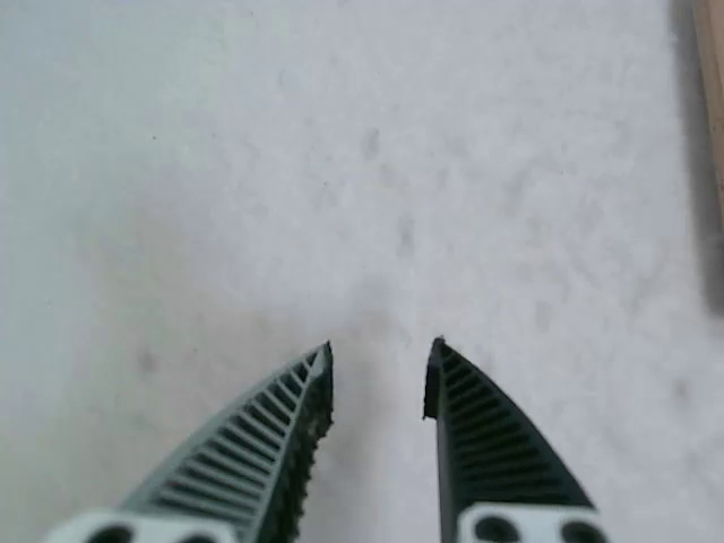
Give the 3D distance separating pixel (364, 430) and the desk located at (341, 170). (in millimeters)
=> ~78 mm
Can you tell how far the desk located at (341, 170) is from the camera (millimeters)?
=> ~161 mm
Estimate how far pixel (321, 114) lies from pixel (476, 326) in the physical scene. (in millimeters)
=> ~82 mm
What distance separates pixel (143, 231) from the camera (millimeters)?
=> ~166 mm
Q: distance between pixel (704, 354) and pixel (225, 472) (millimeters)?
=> ~122 mm
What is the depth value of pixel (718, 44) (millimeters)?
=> ~144 mm
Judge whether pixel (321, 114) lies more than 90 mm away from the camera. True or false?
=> true
